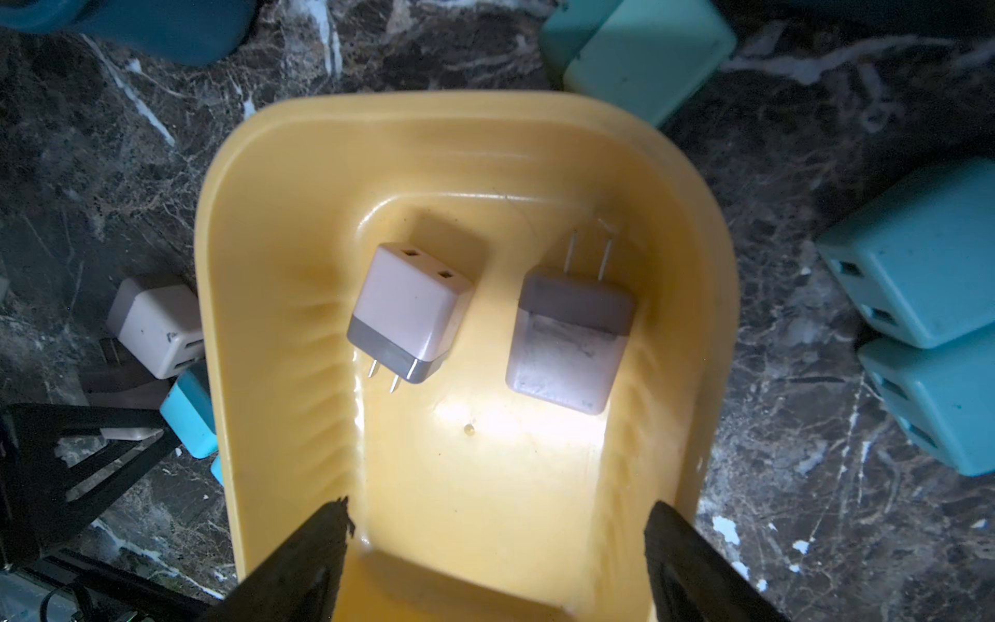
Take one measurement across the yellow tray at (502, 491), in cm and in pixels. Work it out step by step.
Actual size ≈ 16.7 cm
Opposite edges: (208, 355), (730, 357)
Size in the image = sqrt((730 - 208)^2 + (357 - 355)^2) = 522 px
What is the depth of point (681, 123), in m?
0.13
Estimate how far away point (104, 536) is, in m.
0.31
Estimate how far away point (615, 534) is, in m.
0.16
